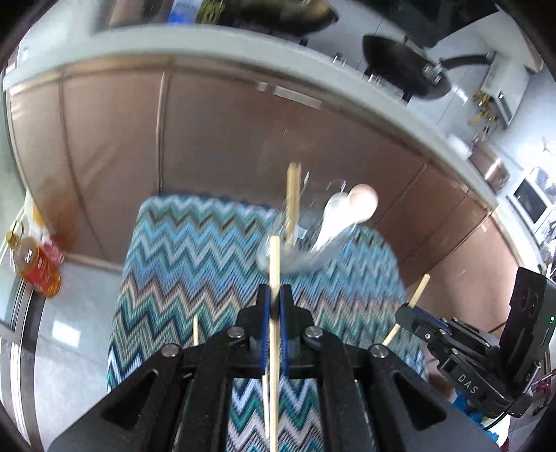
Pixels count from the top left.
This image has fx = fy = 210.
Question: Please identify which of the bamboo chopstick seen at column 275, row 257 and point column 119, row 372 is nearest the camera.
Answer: The bamboo chopstick seen at column 275, row 257, it seems.

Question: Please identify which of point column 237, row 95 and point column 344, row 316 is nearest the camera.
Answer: Point column 237, row 95, it seems.

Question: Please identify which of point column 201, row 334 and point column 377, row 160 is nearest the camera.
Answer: Point column 201, row 334, it seems.

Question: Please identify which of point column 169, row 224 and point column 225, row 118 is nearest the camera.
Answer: Point column 225, row 118, it seems.

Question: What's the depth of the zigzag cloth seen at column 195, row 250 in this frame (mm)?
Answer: Around 355 millimeters.

